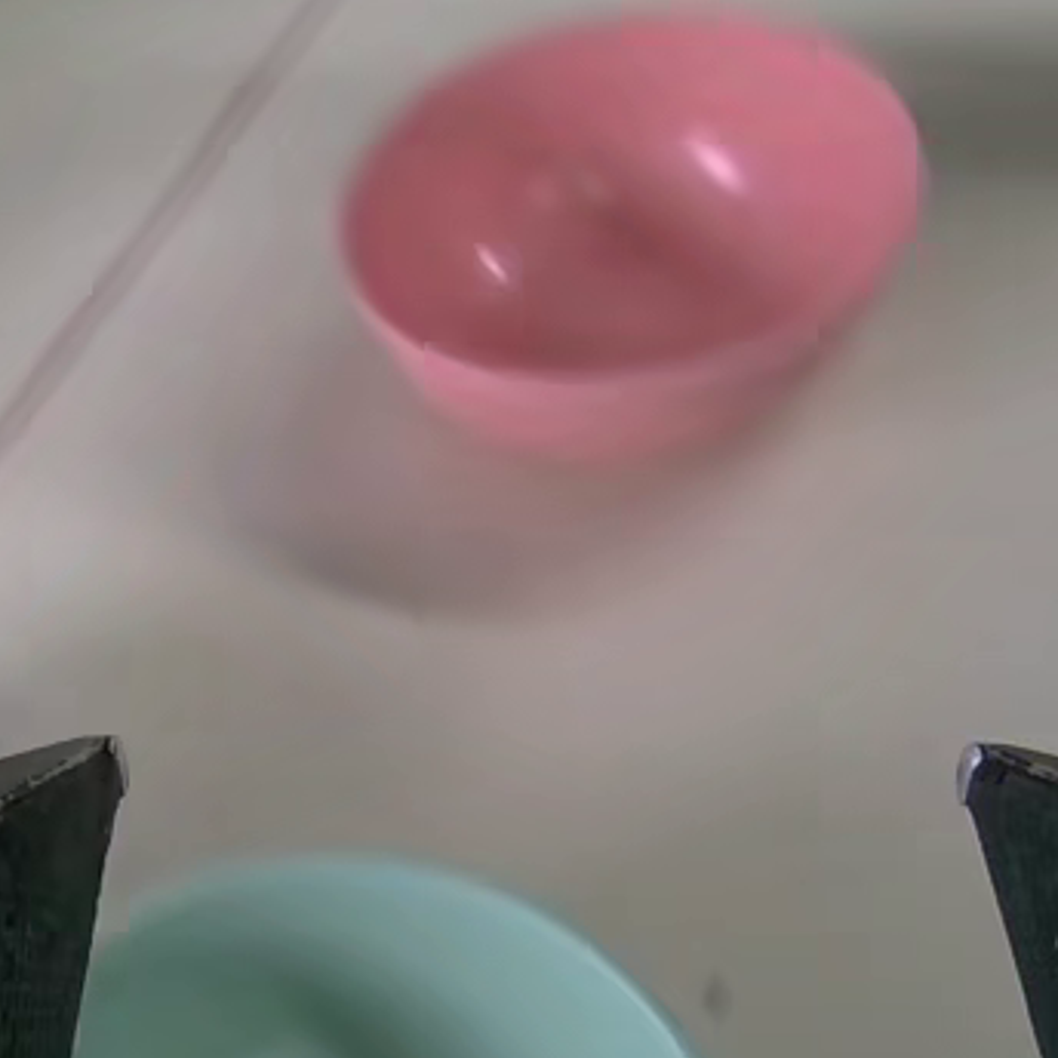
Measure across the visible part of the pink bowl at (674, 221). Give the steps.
True size ≈ 12.5 cm
Edge pixels: (361, 300), (922, 159)
Apparent size = sqrt((922 - 361)^2 + (300 - 159)^2) = 578 px
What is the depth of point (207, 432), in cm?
30.6
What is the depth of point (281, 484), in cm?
29.3
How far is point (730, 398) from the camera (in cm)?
25.9
